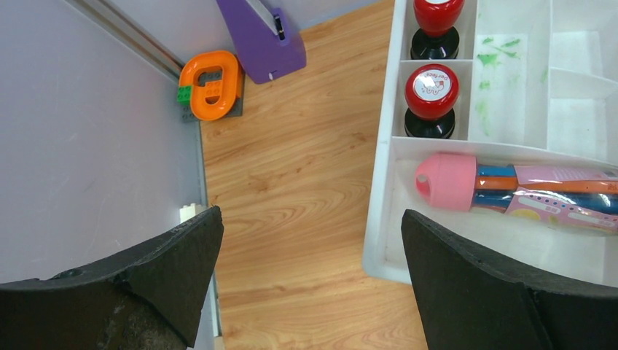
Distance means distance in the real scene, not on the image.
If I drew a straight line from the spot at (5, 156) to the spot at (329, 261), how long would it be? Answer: 40.2 cm.
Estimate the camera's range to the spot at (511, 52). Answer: 27.2 cm.
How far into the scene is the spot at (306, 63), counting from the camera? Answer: 57.0 cm.
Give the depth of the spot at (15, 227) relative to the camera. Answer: 31.2 cm.
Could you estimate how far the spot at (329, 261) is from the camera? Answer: 47.9 cm.
